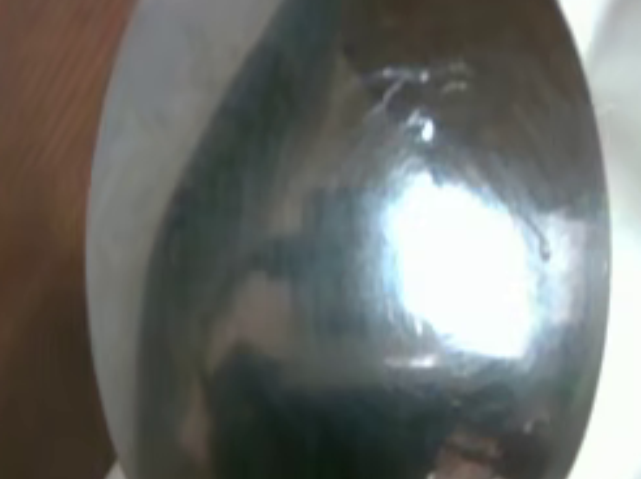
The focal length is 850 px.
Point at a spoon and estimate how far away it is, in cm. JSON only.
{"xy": [350, 201], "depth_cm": 7.4}
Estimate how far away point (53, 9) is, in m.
0.18
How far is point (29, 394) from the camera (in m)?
0.19
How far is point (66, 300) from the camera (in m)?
0.18
